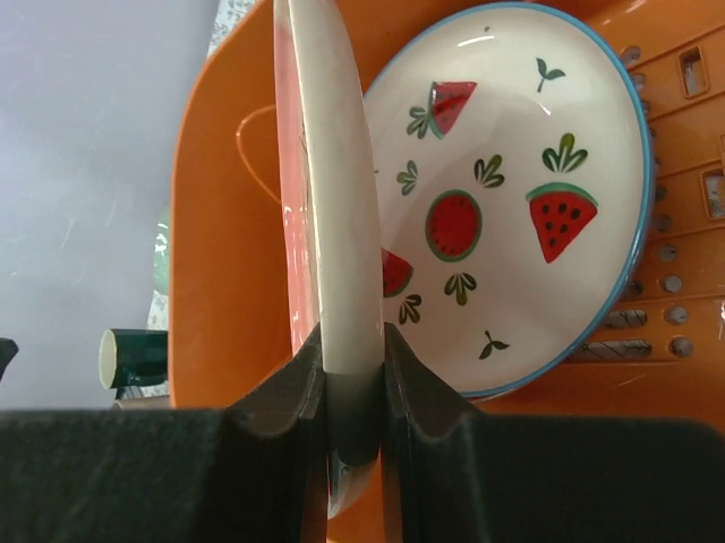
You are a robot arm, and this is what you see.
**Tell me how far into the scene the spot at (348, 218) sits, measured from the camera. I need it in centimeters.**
9.3 centimeters

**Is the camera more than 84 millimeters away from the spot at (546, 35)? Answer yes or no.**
Yes

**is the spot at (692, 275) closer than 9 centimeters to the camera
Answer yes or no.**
No

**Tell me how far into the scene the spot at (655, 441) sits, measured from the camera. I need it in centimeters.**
3.3 centimeters

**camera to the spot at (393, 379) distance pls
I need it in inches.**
3.7 inches

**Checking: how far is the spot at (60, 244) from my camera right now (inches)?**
29.2 inches

